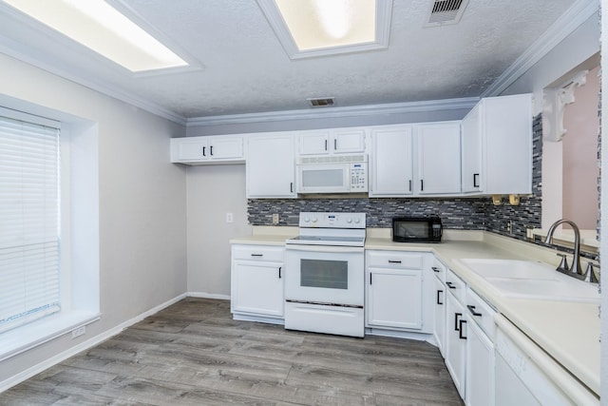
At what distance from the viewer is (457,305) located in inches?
73.7

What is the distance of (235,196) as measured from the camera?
3680 mm

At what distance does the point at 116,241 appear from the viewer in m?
2.75

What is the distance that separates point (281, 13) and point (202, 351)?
2554 mm

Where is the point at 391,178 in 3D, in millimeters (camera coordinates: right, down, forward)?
(880, -247, 2922)

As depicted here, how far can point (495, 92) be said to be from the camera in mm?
2703

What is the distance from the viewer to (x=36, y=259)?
2385 millimetres

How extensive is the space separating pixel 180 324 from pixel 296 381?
4.91ft

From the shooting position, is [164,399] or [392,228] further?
[392,228]

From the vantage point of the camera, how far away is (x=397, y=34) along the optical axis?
6.09 ft

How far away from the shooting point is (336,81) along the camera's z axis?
255 centimetres

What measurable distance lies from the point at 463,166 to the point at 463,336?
157 cm

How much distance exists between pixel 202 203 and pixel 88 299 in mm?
1571

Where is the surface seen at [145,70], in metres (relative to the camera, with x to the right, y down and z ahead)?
(-1.28, -1.07, 2.35)

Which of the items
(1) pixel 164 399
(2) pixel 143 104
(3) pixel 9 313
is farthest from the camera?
(2) pixel 143 104

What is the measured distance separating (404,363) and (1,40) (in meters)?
3.53

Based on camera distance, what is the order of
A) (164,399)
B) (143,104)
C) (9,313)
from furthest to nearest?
(143,104) > (9,313) > (164,399)

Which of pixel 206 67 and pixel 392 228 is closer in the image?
pixel 206 67

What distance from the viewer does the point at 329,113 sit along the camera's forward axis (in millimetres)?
3350

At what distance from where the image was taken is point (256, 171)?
323 centimetres

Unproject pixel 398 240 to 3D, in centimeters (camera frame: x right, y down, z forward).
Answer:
(96, 37, 295)

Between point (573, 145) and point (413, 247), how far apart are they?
1.33 metres

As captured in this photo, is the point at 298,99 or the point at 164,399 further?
the point at 298,99
